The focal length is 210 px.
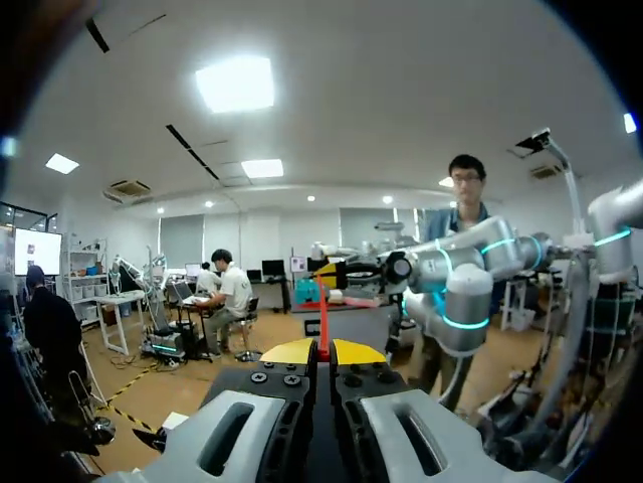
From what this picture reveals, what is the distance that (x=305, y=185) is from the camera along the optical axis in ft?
12.454

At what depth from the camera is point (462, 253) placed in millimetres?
437

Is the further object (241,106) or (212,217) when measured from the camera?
(212,217)

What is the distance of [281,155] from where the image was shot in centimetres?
269.1

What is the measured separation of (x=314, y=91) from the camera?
148.8 centimetres

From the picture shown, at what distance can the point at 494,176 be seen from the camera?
318.8 centimetres

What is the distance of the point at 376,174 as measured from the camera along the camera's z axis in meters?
3.557

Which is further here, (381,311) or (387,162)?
(387,162)

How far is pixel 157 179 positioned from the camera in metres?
2.570

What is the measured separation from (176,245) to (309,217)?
12.507 feet

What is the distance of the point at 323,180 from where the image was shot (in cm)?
380.2

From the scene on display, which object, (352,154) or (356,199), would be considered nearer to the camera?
(352,154)

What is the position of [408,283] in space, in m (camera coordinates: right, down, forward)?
(0.181, 0.076, 0.440)

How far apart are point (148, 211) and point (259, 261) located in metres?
3.308

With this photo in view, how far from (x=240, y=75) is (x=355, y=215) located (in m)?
4.410

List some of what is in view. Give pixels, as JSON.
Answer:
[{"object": "tape", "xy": [322, 303]}]

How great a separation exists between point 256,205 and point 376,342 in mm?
4041

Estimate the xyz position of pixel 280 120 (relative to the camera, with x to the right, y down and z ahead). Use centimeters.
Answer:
(-47.2, -133.5, 188.9)
